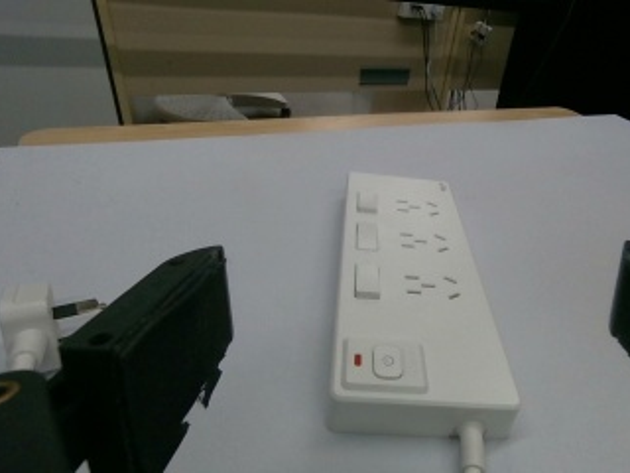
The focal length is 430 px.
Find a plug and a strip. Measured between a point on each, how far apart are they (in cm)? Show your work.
Plug: at (28, 320), depth ≈ 18.3 cm
Strip: at (422, 306), depth ≈ 23.5 cm
Gap in the image plane ≈ 17.6 cm
Depth gap = 23.5 - 18.3 = 5.2 cm
Straight-line distance = √(gap in the image plane² + depth gap²) = √(17.6² + 5.2²) = 18.4 cm
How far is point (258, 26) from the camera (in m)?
1.353
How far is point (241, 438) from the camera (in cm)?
18.7
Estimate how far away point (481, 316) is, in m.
0.235
